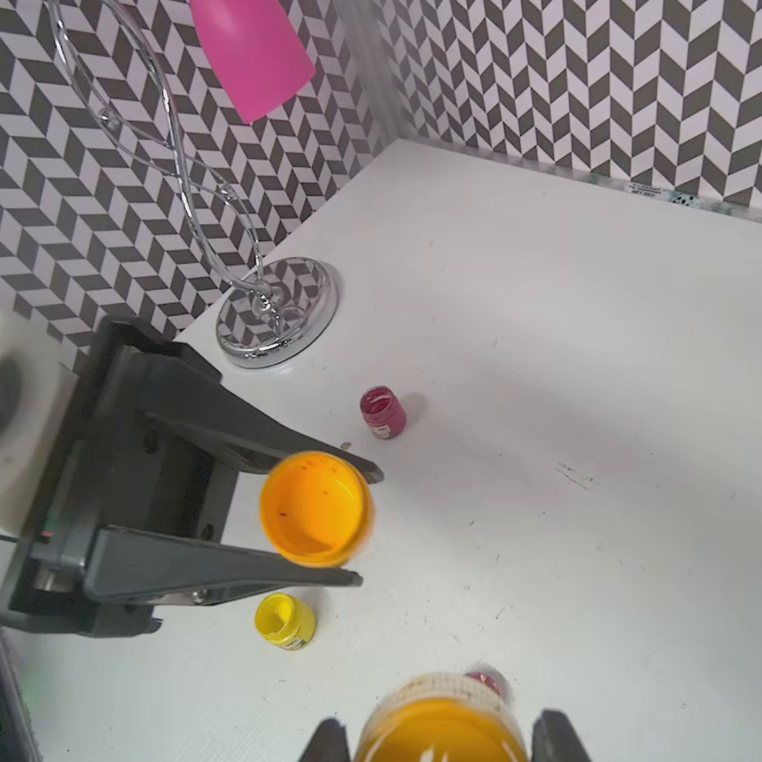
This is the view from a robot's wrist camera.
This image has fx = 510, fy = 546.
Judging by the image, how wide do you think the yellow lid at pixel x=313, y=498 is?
About 0.03 m, judging by the image.
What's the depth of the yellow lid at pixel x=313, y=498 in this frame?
Approximately 0.15 m.
